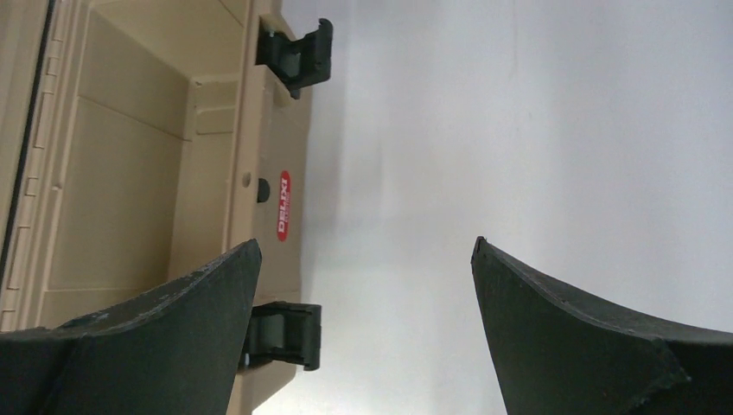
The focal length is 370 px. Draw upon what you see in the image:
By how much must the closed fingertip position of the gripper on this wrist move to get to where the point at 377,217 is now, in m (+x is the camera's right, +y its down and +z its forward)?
(0.011, -0.005, 0.303)

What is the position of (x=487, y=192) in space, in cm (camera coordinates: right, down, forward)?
(13.5, -1.7, 42.6)

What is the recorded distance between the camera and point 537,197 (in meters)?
0.411

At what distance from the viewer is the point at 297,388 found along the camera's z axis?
1.451 ft

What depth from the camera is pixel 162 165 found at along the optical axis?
0.493 m

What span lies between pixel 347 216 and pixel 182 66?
12.33 inches

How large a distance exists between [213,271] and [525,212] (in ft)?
1.225

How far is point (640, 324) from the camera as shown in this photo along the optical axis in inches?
2.79

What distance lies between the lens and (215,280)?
106 mm

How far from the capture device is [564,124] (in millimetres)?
418

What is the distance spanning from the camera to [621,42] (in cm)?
41.8

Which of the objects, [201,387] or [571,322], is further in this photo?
[201,387]

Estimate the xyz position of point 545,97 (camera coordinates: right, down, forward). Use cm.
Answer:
(20.3, -12.7, 42.8)

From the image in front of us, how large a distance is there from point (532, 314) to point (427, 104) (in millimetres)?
399

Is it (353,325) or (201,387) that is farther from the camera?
(353,325)

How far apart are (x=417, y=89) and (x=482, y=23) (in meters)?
0.114

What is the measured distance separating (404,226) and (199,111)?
1.129 ft

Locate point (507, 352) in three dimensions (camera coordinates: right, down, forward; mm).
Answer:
(42, 44, 112)

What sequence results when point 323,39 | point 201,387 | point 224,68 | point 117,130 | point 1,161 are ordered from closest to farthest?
point 201,387, point 323,39, point 1,161, point 117,130, point 224,68

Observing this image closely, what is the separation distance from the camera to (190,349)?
0.300 feet

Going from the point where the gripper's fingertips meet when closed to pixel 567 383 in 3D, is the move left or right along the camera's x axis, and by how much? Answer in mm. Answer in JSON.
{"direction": "right", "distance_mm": 44}

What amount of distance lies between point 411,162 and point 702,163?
0.300 metres

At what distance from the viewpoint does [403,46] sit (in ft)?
1.585

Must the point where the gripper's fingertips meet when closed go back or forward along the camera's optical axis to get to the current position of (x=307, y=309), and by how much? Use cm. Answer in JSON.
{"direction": "forward", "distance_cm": 15.5}

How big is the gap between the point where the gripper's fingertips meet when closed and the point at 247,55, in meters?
0.256

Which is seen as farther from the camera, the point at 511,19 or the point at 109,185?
the point at 511,19

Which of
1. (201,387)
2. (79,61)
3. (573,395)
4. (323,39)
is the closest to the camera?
(573,395)
